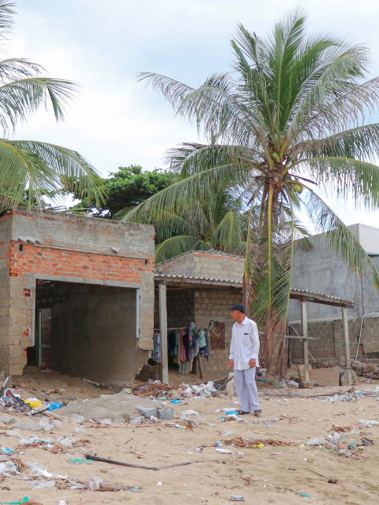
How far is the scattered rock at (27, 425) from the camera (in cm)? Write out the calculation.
Edge pixels: (13, 424), (42, 429)
Actual size ≈ 31.4 cm
Size in the image = √((42 − 13)² + (429 − 424)²) = 29 px
Focal length ≈ 650 px
Distance from the camera = focal length × actual size ÷ size in the image = 650 × 31.4 ÷ 29 = 703.8 cm
